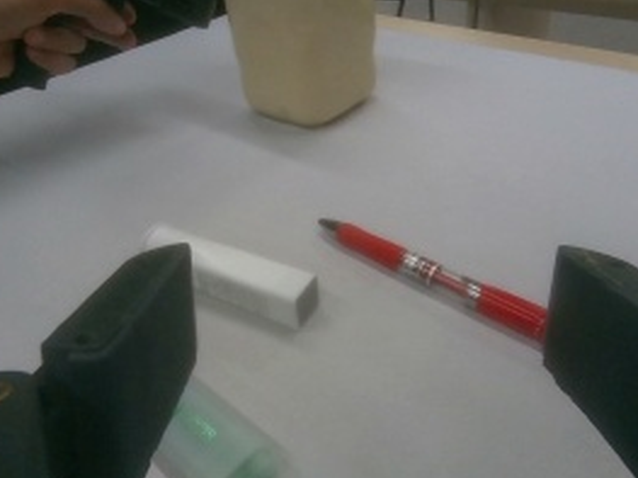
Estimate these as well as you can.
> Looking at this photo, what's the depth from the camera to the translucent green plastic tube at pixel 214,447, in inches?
6.8
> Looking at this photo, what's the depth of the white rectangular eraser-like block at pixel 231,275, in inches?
9.3
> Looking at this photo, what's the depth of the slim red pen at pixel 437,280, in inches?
9.3
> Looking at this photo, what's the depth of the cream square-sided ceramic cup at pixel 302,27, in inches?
13.2
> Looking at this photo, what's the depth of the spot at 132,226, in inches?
12.1
